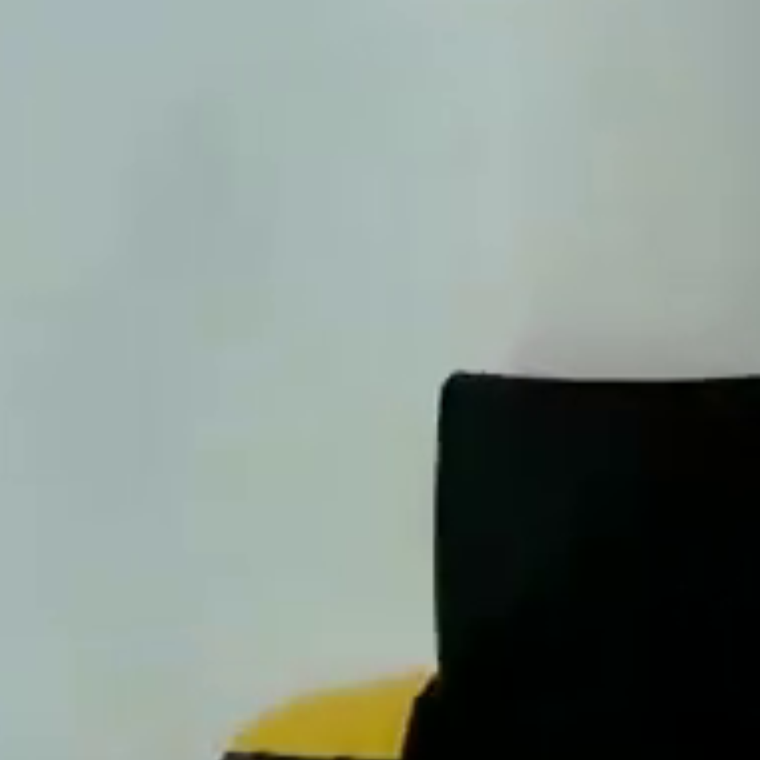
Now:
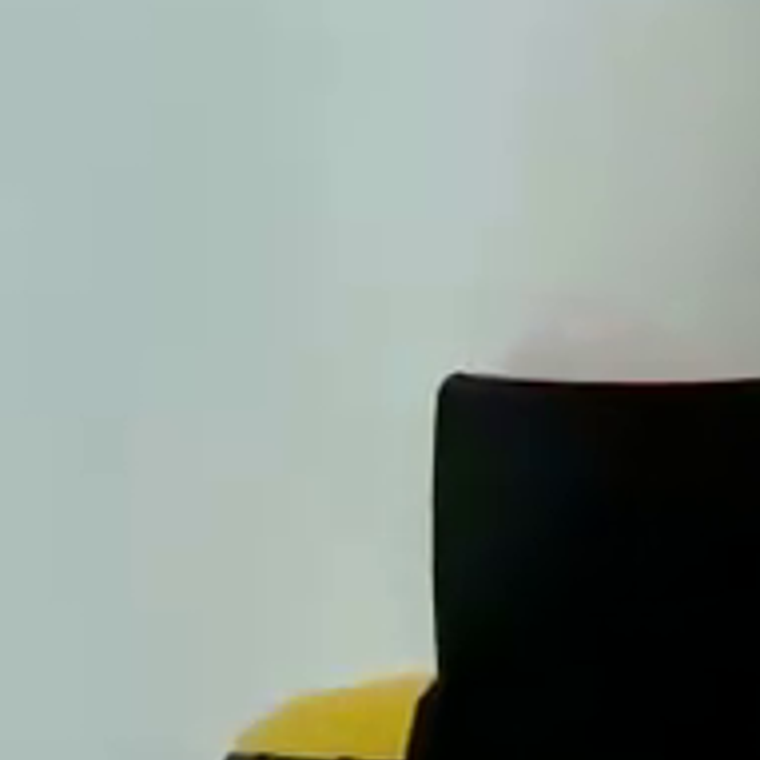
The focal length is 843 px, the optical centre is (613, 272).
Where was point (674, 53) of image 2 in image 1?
[659, 40]
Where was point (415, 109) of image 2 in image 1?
[406, 94]
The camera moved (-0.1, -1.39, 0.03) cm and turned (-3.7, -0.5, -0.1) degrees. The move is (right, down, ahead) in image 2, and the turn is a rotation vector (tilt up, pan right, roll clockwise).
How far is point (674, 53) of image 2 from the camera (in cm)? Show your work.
Same point in image 1: (659, 40)
Lens distortion: small
With the camera's turn undone = (659, 40) rotated by (3.7, 0.5, 0.1) degrees = (668, -20)
Disparity in y = -20 - 53 = -73 px
Pixels from centre = -20 - 272 = -292 px
Depth = (focal length · move down - pixels from centre · move ahead) / disparity = (843 · (-1.39) - (-292) · 0.03) / (-73) = (-1171.77 - (-8.76)) / (-73) = -1163.01 / (-73) = 15.9 cm
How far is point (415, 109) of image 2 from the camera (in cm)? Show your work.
Same point in image 1: (406, 94)
Lens distortion: too large to triangulate
Depth by eye ≈ 16.0 cm
